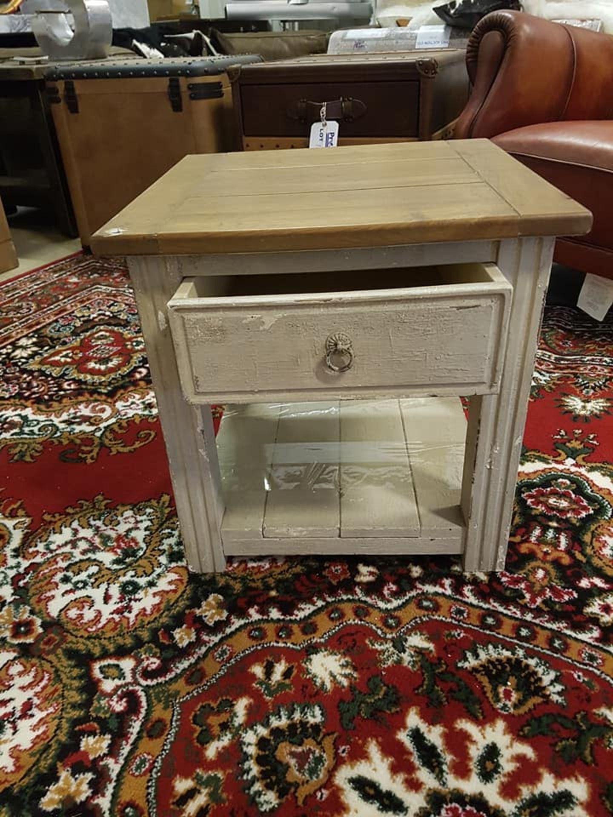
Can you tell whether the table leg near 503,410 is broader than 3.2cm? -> yes
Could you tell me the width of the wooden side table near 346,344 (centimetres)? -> 55.9cm
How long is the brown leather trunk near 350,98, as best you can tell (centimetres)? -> 59.2cm
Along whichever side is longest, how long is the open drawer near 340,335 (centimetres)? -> 38.2cm
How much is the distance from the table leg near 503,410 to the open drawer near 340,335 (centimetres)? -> 25.2cm
